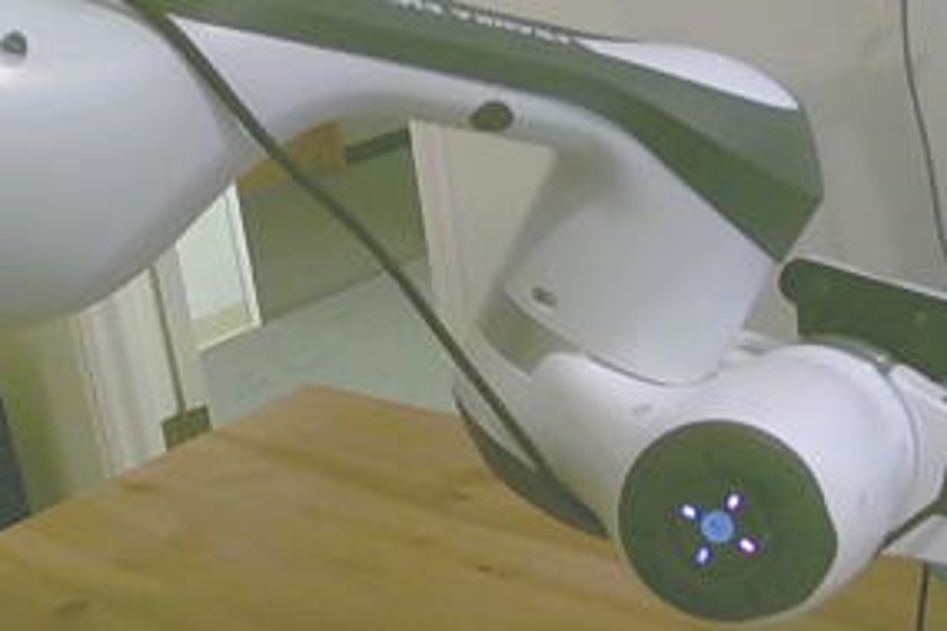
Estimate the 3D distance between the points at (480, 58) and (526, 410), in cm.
13.4
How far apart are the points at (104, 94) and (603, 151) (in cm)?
16.8
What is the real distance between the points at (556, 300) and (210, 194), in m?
0.135
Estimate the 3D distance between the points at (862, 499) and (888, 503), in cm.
3.5
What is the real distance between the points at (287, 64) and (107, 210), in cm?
7.1
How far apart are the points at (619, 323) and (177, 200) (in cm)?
16.3
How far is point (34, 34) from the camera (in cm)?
38.4
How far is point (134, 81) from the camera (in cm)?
38.6
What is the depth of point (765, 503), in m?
0.413
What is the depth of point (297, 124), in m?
0.411
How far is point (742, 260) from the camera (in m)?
0.466
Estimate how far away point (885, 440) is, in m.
0.468
